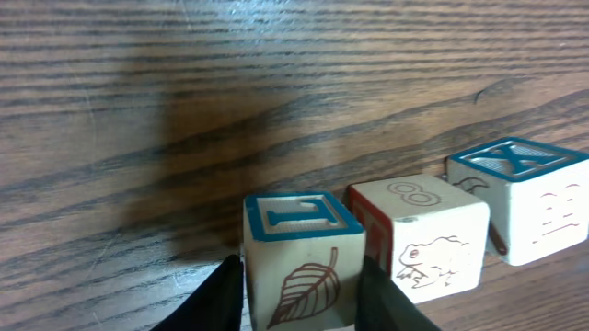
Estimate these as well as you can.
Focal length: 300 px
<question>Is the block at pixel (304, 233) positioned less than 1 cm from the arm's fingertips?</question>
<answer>No</answer>
